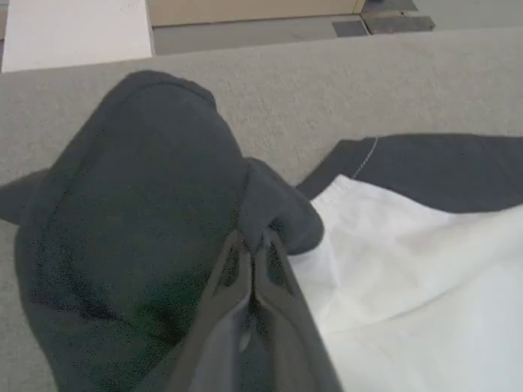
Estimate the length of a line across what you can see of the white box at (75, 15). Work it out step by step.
True size: about 22.5 cm
Opposite edges: (6, 21), (147, 9)
Size in pixels = sqrt((147 - 6)^2 + (21 - 9)^2) = 142 px
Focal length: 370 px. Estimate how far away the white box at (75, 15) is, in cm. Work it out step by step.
Distance from the camera = focal length * true size / size in pixels = 370 * 22.5 / 142 = 58.6 cm
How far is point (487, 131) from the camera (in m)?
0.260
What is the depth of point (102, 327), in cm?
15.4
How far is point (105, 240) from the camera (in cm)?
14.6
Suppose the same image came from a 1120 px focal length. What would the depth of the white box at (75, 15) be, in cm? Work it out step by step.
Distance from the camera = focal length * true size / size in pixels = 1120 * 22.5 / 142 = 177.5 cm
